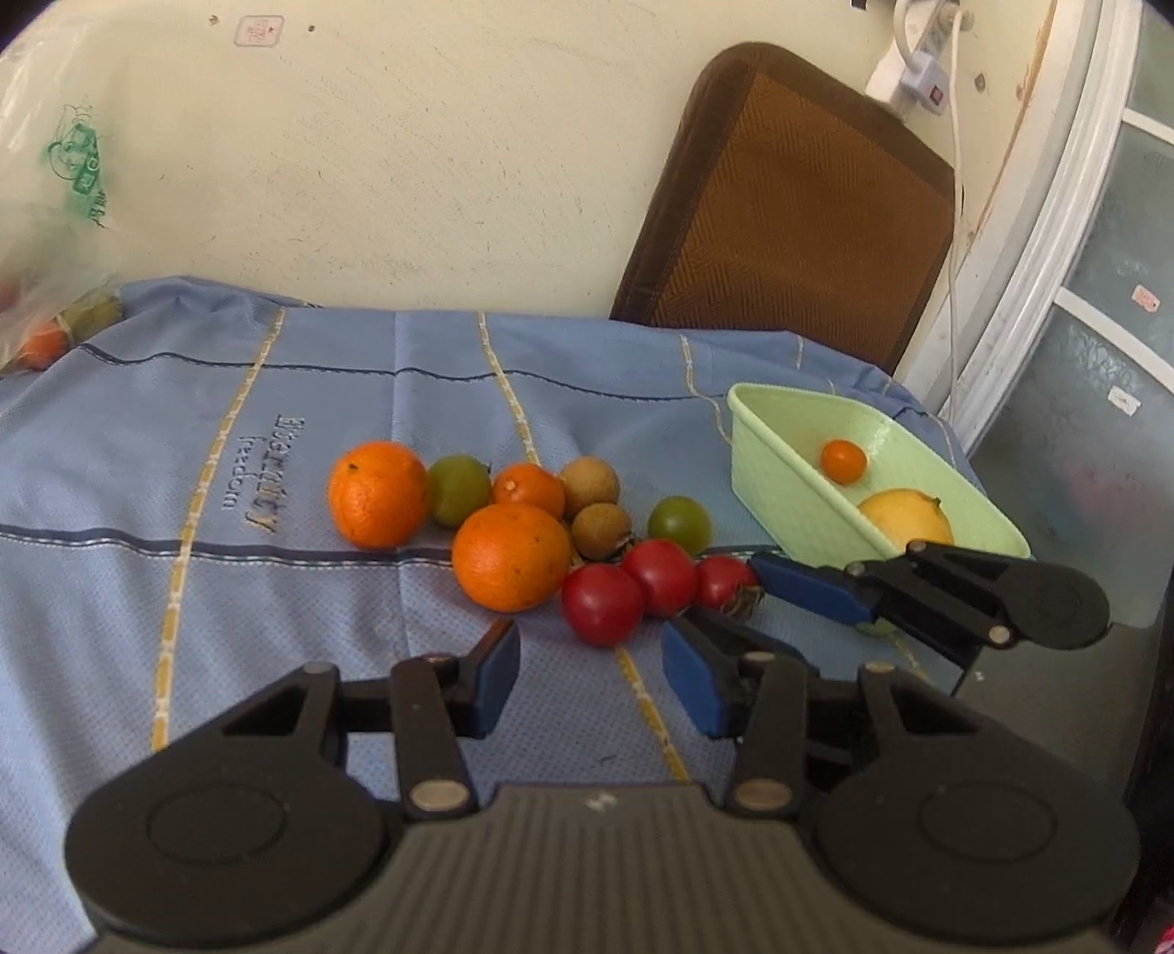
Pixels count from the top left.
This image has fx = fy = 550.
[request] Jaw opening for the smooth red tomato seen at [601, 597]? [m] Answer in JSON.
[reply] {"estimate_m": 0.030}
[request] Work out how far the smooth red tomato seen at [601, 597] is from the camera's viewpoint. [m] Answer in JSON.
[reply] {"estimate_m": 0.183}
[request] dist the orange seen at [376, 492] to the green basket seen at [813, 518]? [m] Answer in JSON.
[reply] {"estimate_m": 0.189}
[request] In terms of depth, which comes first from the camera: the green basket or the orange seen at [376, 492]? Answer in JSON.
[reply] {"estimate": "orange"}
